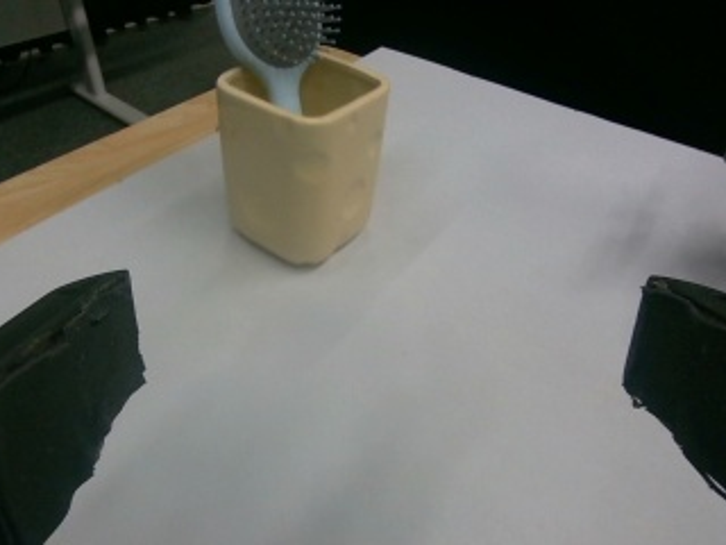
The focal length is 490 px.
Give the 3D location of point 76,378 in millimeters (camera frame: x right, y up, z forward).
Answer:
(-43, -16, 70)

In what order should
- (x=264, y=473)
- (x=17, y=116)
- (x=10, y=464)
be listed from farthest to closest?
(x=17, y=116) > (x=264, y=473) > (x=10, y=464)

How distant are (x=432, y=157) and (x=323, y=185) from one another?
0.200 metres

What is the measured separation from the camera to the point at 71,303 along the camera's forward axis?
75mm

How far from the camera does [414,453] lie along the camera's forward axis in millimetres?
249

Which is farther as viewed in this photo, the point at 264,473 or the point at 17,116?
the point at 17,116

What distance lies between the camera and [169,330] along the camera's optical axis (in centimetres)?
28.3

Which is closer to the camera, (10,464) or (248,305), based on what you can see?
(10,464)

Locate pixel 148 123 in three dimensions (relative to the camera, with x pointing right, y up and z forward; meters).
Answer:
(-0.218, 0.151, 0.485)

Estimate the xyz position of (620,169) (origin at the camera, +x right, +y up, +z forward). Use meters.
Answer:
(0.243, 0.098, 0.478)

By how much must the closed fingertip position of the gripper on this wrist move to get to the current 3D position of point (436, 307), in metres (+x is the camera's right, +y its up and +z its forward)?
(0.044, -0.016, 0.210)

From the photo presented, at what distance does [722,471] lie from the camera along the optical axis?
72 mm

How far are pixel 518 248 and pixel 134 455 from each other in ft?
0.949

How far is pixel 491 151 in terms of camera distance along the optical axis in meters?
0.475

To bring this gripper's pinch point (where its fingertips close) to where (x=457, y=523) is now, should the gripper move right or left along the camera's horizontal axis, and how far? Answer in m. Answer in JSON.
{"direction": "right", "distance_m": 0.039}

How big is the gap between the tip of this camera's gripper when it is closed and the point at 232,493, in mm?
159

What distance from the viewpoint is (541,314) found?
1.082 ft

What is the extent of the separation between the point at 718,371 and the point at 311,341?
234 mm

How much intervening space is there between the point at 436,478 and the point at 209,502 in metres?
0.108

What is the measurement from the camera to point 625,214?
16.73 inches

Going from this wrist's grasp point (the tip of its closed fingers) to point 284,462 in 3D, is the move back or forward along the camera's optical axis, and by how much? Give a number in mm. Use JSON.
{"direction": "forward", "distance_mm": 124}

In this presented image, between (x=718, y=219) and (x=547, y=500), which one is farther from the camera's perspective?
(x=718, y=219)

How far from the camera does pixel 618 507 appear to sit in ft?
0.798

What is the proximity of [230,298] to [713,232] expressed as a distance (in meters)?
0.392

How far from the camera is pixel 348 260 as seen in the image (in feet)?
1.128

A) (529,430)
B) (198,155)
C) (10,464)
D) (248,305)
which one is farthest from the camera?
(198,155)

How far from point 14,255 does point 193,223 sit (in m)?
0.117
